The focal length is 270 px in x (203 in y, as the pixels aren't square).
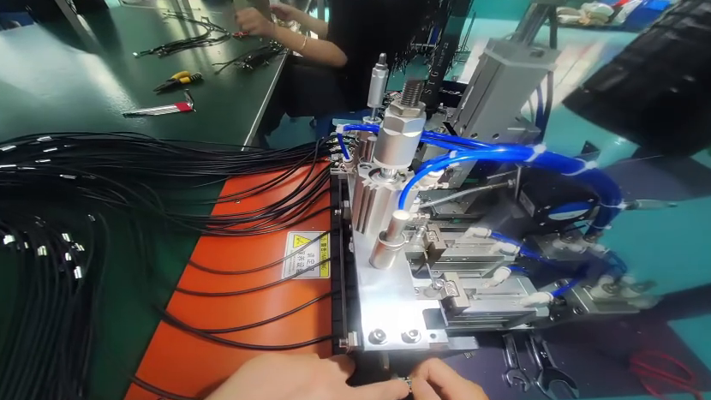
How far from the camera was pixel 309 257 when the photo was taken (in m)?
0.294

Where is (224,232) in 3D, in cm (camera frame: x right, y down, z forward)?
(-15.1, 5.0, 30.6)

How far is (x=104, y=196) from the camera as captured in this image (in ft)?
1.146

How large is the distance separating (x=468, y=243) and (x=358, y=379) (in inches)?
7.97

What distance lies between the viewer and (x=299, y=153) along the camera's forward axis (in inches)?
18.45

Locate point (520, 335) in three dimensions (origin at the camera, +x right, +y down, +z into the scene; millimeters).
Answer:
(227, 246, 351)

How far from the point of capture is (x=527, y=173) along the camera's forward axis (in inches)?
10.39

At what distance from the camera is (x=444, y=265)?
298mm

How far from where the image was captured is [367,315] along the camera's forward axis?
168 mm

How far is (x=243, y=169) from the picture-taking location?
428 mm

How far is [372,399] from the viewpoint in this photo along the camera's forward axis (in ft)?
0.501

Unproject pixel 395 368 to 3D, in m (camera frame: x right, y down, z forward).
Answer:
(0.032, 0.177, 0.195)

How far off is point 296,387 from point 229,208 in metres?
0.283

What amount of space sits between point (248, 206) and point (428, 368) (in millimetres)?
304

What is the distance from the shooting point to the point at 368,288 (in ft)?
0.612
